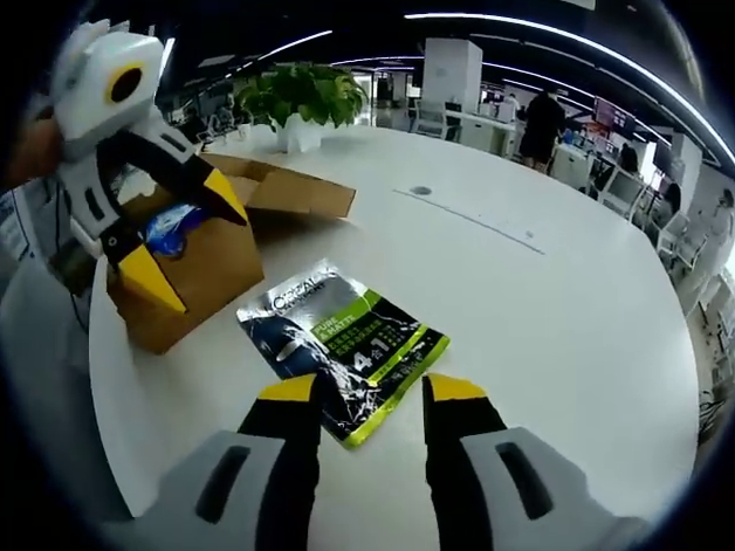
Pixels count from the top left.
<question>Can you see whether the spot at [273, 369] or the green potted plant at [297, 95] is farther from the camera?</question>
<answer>The green potted plant at [297, 95].</answer>
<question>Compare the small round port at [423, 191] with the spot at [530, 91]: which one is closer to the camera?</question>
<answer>The small round port at [423, 191].</answer>
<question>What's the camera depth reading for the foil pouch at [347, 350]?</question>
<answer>About 19.2 cm.</answer>
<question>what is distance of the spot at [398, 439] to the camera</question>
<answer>About 14.0 cm.</answer>
